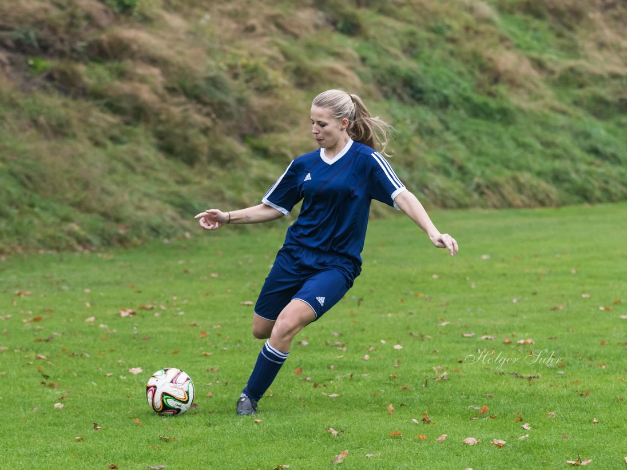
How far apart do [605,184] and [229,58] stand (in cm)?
1414

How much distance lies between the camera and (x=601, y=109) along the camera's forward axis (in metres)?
65.5

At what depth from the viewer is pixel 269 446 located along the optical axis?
11425mm

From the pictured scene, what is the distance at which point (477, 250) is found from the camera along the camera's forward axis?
34004 mm

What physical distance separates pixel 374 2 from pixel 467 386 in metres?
51.3

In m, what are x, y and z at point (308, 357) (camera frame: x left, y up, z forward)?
(0.05, -1.17, 17.06)

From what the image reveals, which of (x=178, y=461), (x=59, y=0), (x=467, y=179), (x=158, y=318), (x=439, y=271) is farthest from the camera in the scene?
(x=467, y=179)

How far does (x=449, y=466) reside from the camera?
1058 cm

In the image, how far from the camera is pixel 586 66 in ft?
225

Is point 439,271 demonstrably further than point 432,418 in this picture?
Yes

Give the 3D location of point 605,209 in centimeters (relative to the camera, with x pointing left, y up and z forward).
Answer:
(-822, 72, 5015)

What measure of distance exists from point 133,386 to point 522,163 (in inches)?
1576

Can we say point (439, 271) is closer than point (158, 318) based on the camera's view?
No

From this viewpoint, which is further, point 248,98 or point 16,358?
point 248,98

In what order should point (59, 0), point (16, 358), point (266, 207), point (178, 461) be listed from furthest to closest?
1. point (59, 0)
2. point (16, 358)
3. point (266, 207)
4. point (178, 461)

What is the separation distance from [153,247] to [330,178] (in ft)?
68.7

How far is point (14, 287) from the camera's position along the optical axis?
83.9ft

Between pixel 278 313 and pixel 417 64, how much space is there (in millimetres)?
47292

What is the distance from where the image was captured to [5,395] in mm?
14343

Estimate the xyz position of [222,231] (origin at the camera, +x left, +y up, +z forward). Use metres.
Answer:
(1.93, 0.07, 37.71)

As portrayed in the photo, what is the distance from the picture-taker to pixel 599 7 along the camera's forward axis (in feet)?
262

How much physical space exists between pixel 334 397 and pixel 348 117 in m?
2.40

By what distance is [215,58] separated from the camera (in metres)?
46.7
